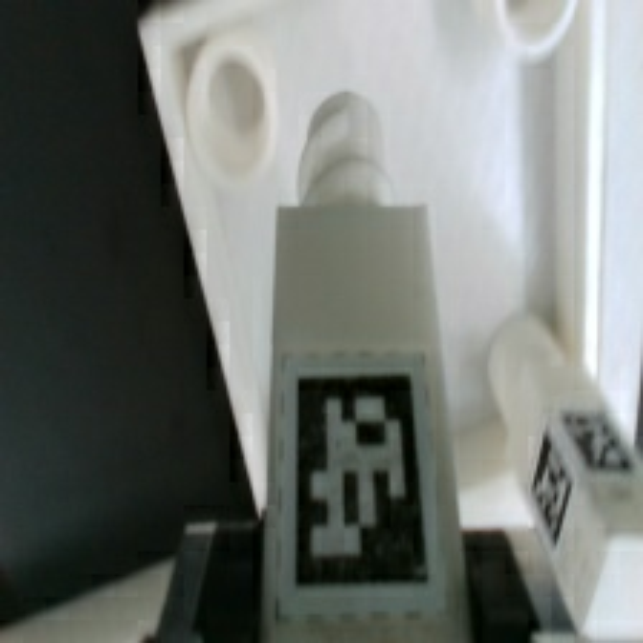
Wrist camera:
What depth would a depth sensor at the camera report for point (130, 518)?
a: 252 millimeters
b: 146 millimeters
a
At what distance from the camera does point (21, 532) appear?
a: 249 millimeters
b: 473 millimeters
a
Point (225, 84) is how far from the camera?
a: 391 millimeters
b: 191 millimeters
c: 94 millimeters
b
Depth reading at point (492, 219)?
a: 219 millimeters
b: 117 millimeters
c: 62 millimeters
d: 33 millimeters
a
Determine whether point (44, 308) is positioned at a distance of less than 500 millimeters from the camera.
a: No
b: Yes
b
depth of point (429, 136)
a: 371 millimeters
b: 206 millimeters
b
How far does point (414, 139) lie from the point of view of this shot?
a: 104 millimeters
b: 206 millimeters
b
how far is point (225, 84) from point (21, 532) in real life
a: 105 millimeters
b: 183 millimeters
b
